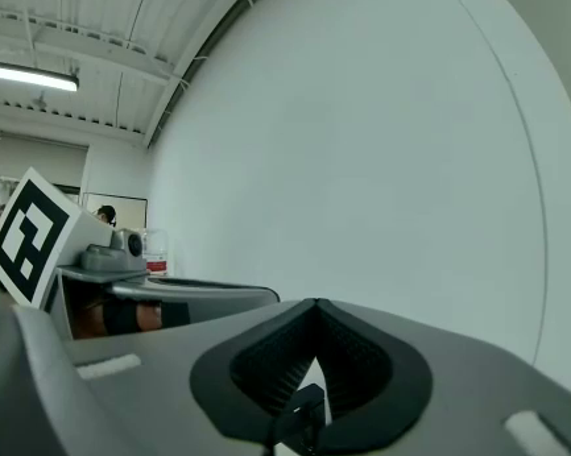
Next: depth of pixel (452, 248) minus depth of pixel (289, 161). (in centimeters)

about -26.6 cm

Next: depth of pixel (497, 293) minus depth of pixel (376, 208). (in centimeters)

about -14.5 cm

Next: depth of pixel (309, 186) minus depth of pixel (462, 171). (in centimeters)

about 22.9 cm

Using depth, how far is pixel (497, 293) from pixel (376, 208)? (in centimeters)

about 23.7 cm

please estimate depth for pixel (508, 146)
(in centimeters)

about 15.7 cm

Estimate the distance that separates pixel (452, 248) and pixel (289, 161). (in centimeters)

about 41.1 cm

